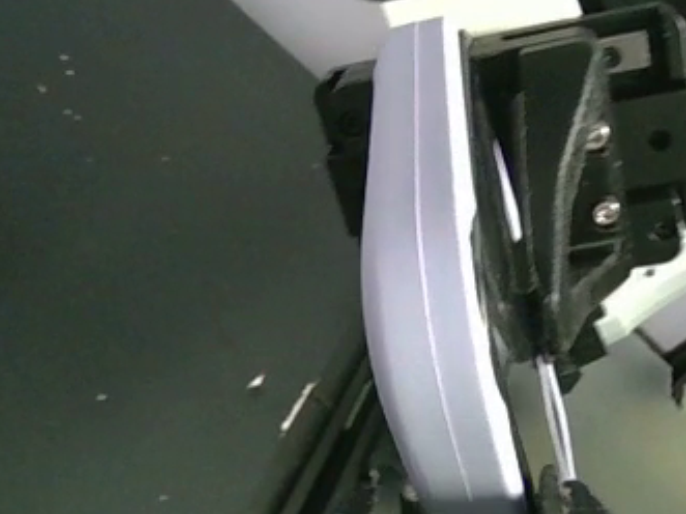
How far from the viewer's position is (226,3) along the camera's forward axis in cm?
73.5

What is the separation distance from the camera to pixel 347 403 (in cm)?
53.5

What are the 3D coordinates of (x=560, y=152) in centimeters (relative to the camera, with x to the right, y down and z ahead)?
(4.6, -2.2, 16.8)

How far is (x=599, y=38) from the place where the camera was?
209 millimetres

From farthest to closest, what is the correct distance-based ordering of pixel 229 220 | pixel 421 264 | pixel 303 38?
pixel 303 38, pixel 229 220, pixel 421 264

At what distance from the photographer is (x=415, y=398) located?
82 millimetres

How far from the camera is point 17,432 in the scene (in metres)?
0.402

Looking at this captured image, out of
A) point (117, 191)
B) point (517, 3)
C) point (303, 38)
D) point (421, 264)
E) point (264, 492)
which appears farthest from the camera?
point (303, 38)

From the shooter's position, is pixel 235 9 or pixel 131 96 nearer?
pixel 131 96

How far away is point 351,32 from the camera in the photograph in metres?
0.788

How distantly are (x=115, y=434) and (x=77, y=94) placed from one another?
240 millimetres

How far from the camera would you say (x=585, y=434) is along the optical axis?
67.4 cm

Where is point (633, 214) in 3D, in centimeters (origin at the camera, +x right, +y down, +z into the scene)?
(7.9, -1.1, 21.3)

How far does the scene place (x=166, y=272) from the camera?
0.511 meters

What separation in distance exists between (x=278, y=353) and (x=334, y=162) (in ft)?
1.035

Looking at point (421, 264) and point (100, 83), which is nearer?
point (421, 264)

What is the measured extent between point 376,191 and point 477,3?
0.132 metres

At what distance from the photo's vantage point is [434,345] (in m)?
0.080

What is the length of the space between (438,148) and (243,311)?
0.447m

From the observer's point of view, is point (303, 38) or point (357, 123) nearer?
point (357, 123)

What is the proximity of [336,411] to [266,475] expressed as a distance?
2.94 inches

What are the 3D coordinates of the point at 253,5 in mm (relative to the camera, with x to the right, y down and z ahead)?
(-85, -244, 804)
